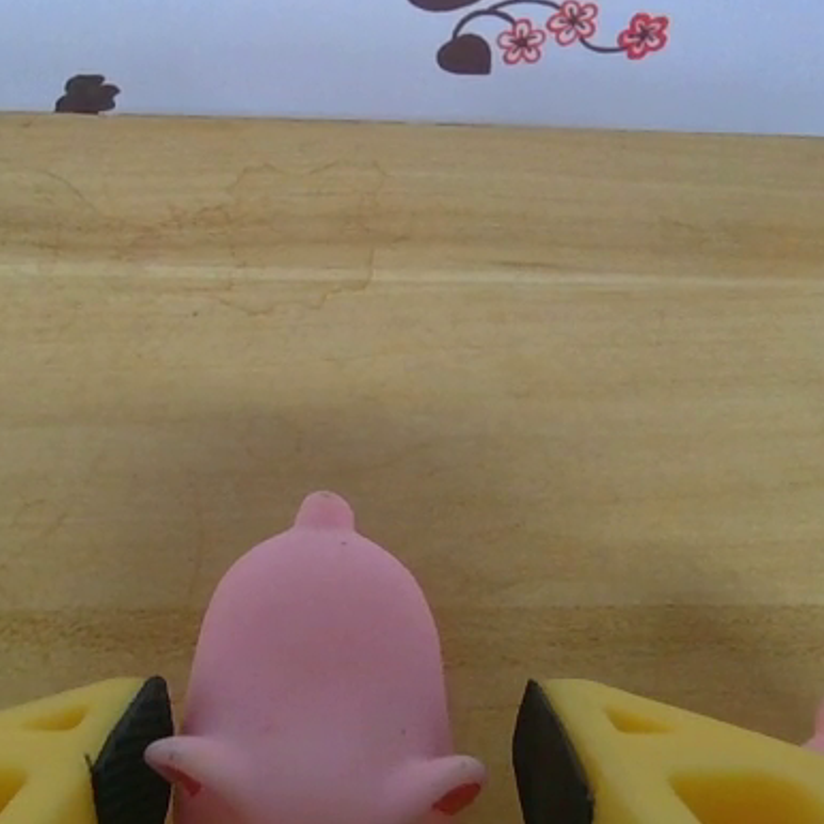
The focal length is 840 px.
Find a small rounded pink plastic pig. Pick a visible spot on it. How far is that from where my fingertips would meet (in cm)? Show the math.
Where the fingertips would meet: at (347, 667), depth: about 9.5 cm
Small rounded pink plastic pig: at (310, 767), depth: about 7.8 cm
Ahead = object depth - fingertip depth = 7.8 - 9.5 = -1.7 cm
Right of the fingertips: about -0.4 cm
Down from the fingertips: about 0.4 cm
Distance = sqrt(ahead^2 + right^2 + down^2) = sqrt((-1.7)^2 + (-0.4)^2 + 0.4^2) = 1.8 cm
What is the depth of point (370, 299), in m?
0.16
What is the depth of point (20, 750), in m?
0.07
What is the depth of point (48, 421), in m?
0.14
